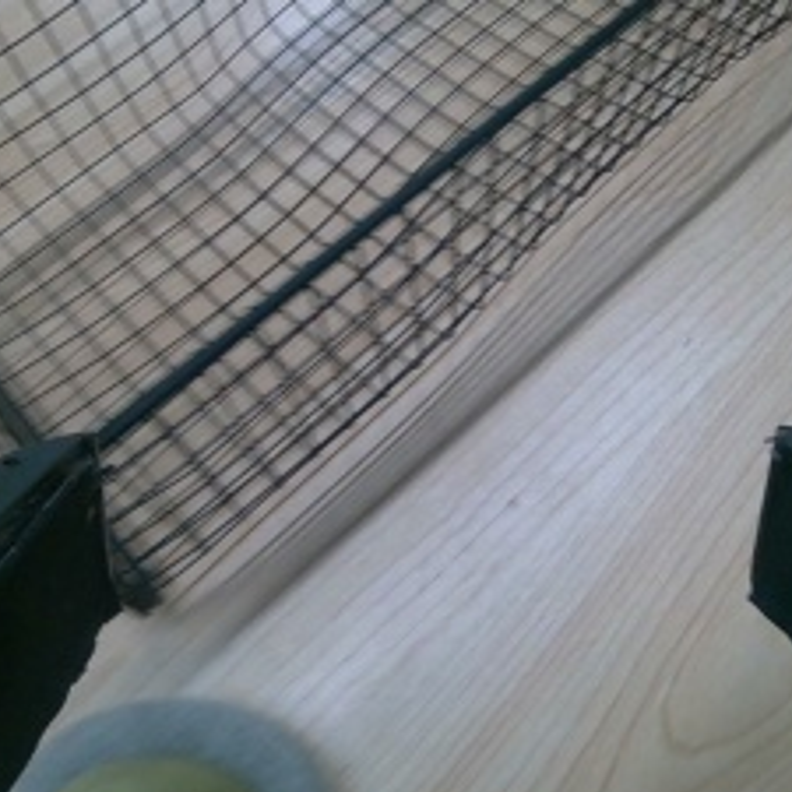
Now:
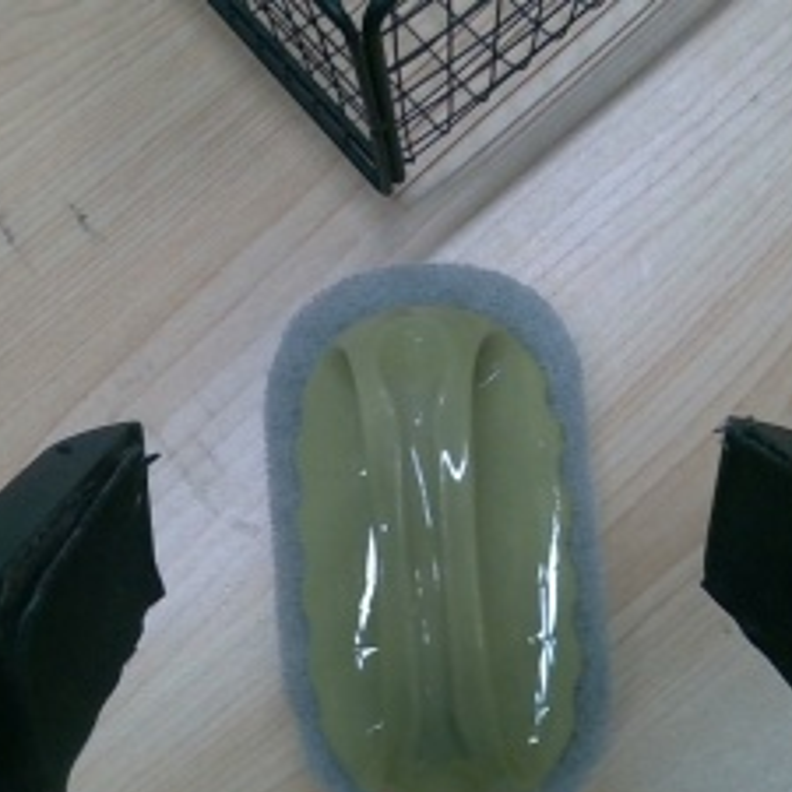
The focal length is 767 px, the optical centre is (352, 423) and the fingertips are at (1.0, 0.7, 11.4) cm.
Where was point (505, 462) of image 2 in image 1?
out of view
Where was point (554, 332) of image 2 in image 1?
[294, 777]
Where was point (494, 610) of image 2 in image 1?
out of view
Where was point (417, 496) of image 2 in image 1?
out of view
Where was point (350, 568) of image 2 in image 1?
out of view
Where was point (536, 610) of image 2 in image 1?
out of view
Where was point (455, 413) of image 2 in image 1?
out of view
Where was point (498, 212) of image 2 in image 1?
[263, 626]
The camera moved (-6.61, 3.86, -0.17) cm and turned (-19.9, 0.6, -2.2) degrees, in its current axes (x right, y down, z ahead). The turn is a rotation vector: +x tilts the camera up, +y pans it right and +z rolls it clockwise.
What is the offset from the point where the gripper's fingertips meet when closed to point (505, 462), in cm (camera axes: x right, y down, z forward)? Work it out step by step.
Same point in image 1: out of view, so can't triangulate
Estimated depth: about 16.4 cm
Right of the camera = (x - centre x) * depth / focal length = (505 - 352) * 16.4 / 767 = 3.3 cm
Down from the camera = (y - centre y) * depth / focal length = (462 - 423) * 16.4 / 767 = 0.8 cm
Offset = (right, down, depth) - fingertips = (3.3, 0.8, 16.4) - (1.0, 0.7, 11.4) = (2.3, 0.1, 5.0) cm
Between the fingers? no
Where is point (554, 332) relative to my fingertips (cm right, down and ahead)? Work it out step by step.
Same point in image 1: (294, 777)
Lens distortion: small
Corrected for the turn = (294, 777) rotated by (19.9, -0.6, 2.2) degrees = (284, 486)
Parallax in x = 284 - 554 = -270 px
Pixels from centre = 284 - 352 = -68 px
Depth = (focal length * move right - pixels from centre * move ahead) / parallax = (767 * (-6.61) - (-68) * (-0.17)) / (-270) = (-5069.87 - 11.56) / (-270) = -5081.43 / (-270) = 18.8 cm
Right of the camera = (x - centre x) * depth / focal length = (554 - 352) * 18.8 / 767 = 5.0 cm
Down from the camera = (y - centre y) * depth / focal length = (332 - 423) * 18.8 / 767 = -2.2 cm
Offset = (right, down, depth) - fingertips = (5.0, -2.2, 18.8) - (1.0, 0.7, 11.4) = (4.0, -2.9, 7.4) cm
Between the fingers? no
